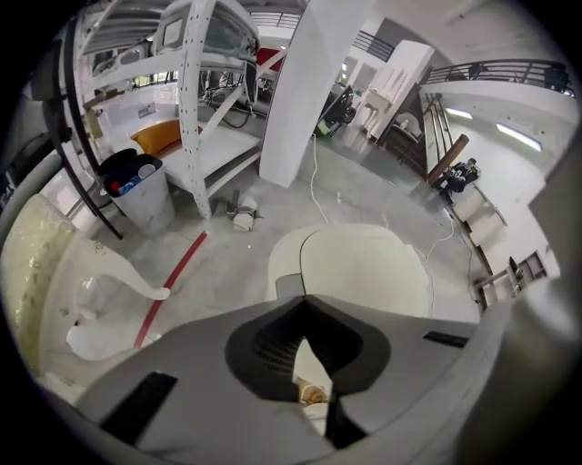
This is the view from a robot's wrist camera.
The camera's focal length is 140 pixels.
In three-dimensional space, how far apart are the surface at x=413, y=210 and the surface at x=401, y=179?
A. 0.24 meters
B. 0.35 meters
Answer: B.
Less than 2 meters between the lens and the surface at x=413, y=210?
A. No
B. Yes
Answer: B.
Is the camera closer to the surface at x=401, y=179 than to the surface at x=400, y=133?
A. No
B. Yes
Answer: B.
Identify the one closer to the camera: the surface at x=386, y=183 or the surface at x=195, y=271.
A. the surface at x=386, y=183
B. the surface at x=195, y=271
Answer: B.
